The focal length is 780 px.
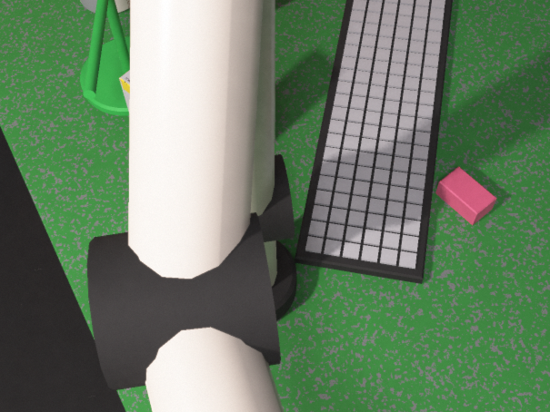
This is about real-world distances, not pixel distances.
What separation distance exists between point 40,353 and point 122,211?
2.333 feet

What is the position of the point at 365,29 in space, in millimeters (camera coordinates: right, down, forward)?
(109, -215, 949)

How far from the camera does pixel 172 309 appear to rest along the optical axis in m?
0.327

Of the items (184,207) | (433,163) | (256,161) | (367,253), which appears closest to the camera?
(184,207)

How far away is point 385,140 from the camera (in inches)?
34.20

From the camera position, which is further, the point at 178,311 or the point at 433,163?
the point at 433,163

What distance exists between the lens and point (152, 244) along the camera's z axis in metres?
0.328

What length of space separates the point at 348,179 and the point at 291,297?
0.156 m

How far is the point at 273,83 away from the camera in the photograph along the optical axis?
1.557 feet

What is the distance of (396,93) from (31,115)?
16.91 inches

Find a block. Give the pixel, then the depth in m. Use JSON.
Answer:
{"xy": [465, 195], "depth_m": 0.818}

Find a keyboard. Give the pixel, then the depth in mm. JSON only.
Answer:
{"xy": [380, 128], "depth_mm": 877}

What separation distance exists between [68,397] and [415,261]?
84.8 cm

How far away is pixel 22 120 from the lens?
91.1 centimetres

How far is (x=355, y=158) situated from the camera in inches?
33.69

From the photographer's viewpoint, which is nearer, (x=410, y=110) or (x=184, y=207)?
(x=184, y=207)

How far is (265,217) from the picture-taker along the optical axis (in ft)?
2.035

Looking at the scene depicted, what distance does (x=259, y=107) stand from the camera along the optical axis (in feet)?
1.545

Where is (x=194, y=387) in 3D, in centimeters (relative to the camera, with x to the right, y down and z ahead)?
(-3.3, 7.4, 31.9)
